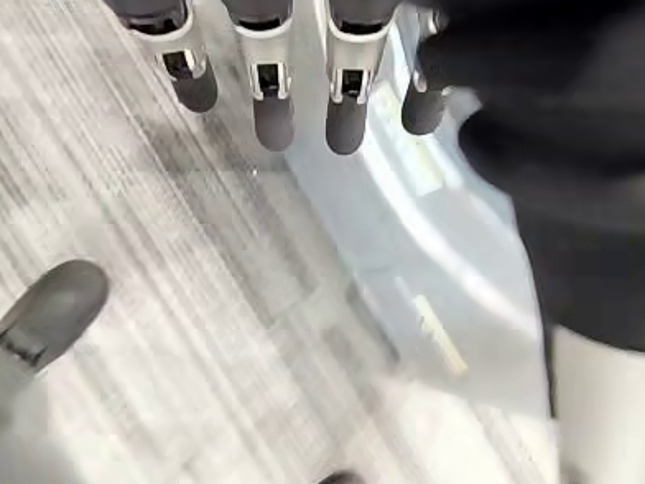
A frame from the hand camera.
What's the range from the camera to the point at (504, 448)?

70.3 centimetres.

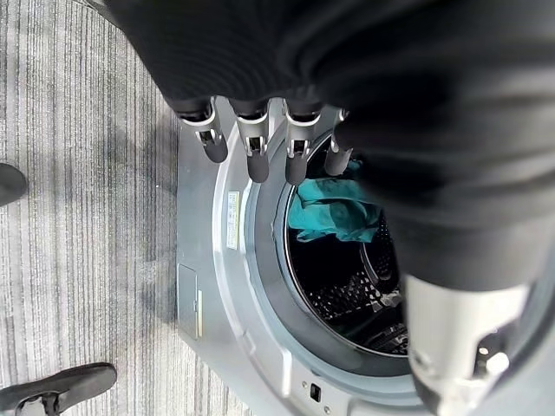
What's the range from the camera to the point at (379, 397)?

24.9 centimetres.

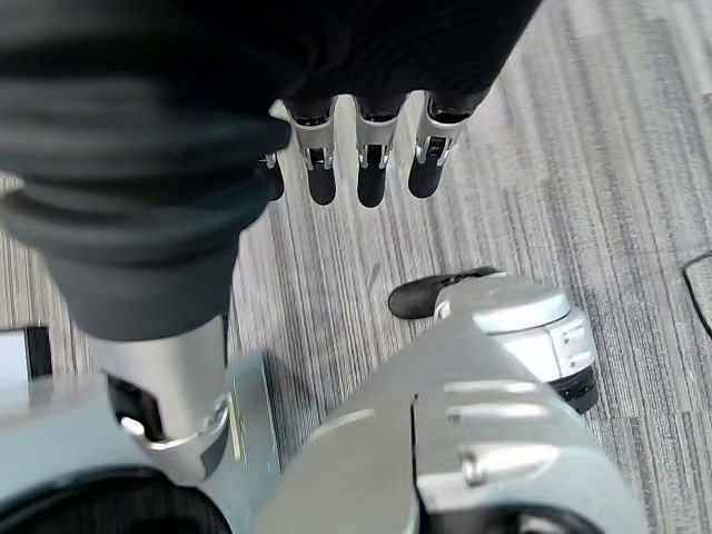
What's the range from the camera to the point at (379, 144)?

15.6 centimetres.

